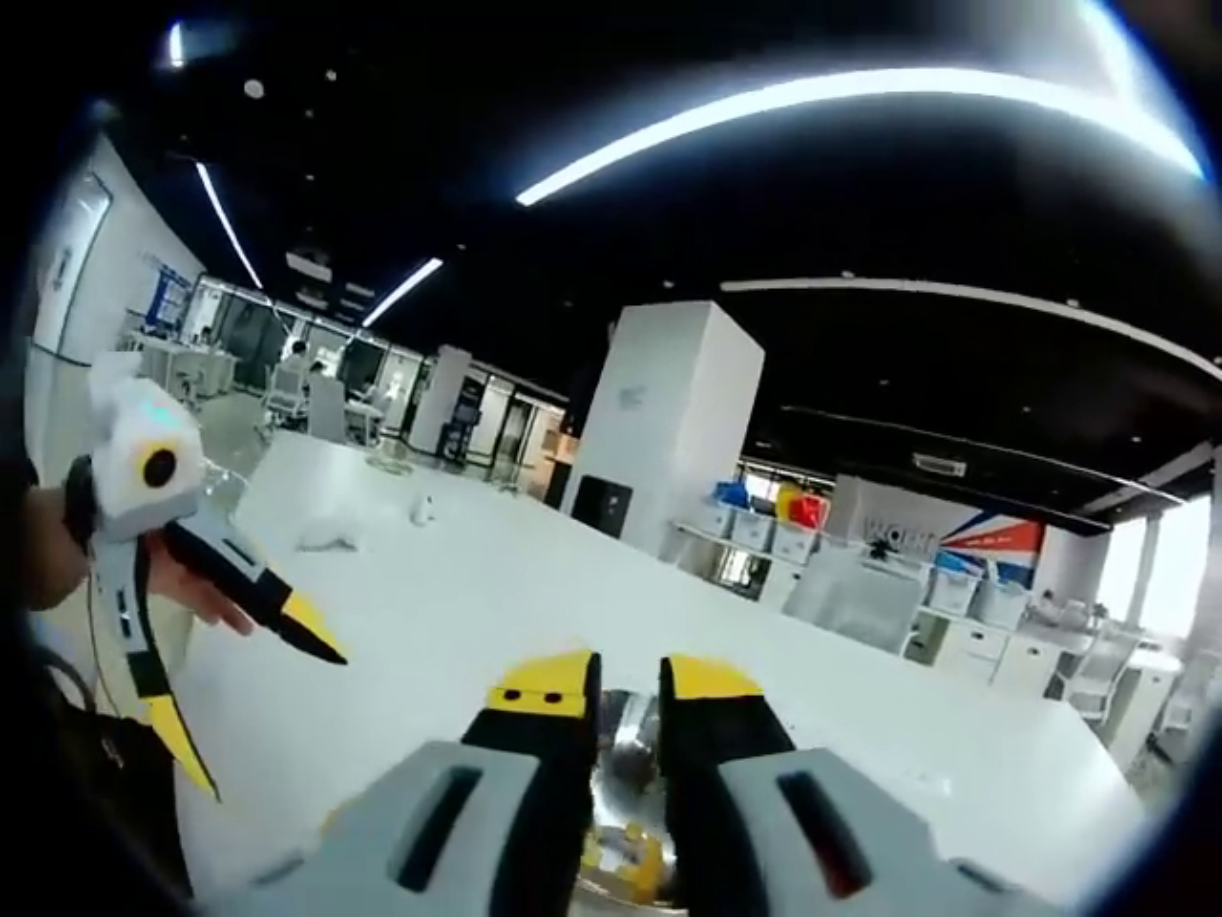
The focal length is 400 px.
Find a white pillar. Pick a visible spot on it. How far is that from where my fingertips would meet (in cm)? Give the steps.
Where the fingertips would meet: pixel (661, 626), depth: about 12.8 cm
White pillar: pixel (663, 434), depth: about 311.2 cm
Ahead = object depth - fingertip depth = 311.2 - 12.8 = 298.4 cm
Right of the fingertips: about 26.1 cm
Down from the fingertips: about -26.5 cm
Total distance = sqrt(ahead^2 + right^2 + down^2) = sqrt(298.4^2 + 26.1^2 + (-26.5)^2) = 300.7 cm
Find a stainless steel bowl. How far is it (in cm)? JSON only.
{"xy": [625, 782], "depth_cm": 21.7}
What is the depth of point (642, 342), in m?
3.54
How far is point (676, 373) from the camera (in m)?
3.19
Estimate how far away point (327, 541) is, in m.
0.49
